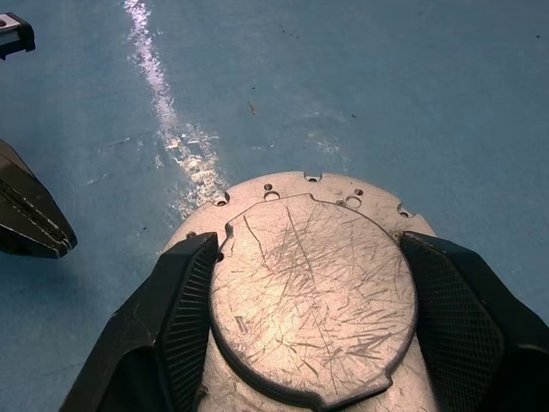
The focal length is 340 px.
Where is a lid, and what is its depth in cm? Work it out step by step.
Pixel: (313, 292)
Edge pixels: (217, 266), (410, 338)
Size in pixels = sqrt((410 - 217)**2 + (338 - 266)**2) = 206 px
Actual size ~ 5.2 cm
Distance = focal length * actual size / size in pixels = 340 * 5.2 / 206 = 8.6 cm
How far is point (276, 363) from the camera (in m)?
0.078
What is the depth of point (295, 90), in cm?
21.1
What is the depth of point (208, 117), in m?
0.190
